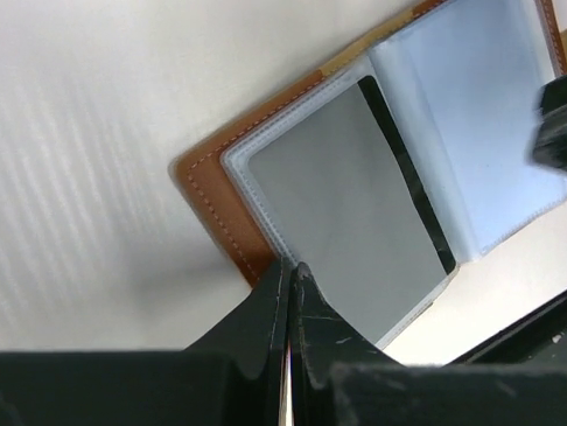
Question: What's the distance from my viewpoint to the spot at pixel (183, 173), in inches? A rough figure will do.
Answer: I'd estimate 5 inches.

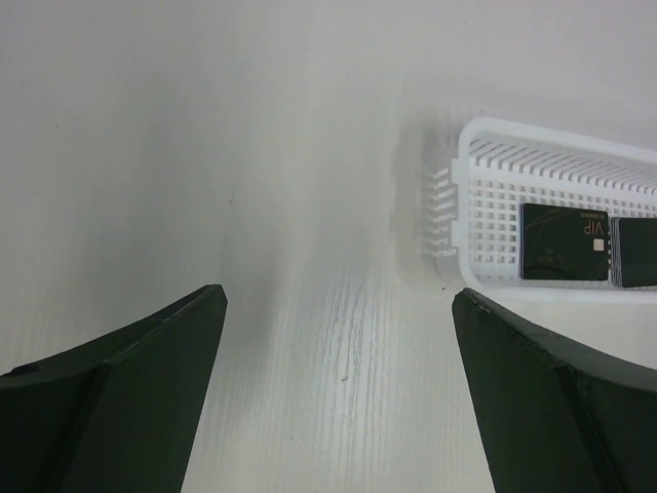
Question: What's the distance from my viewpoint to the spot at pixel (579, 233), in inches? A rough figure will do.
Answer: I'd estimate 12 inches.

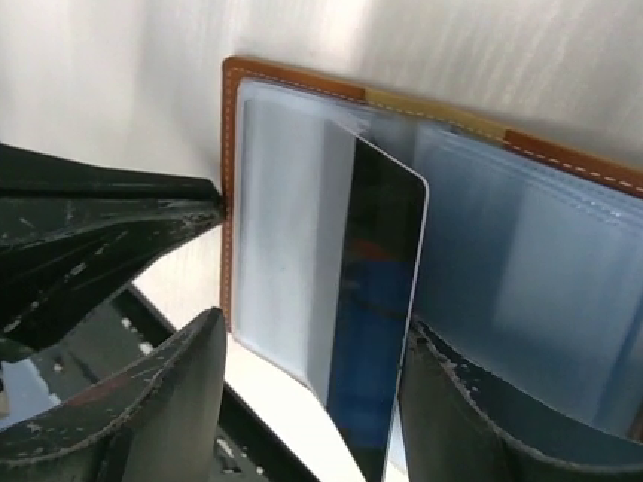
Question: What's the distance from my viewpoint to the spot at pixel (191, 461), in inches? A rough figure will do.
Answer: I'd estimate 4 inches.

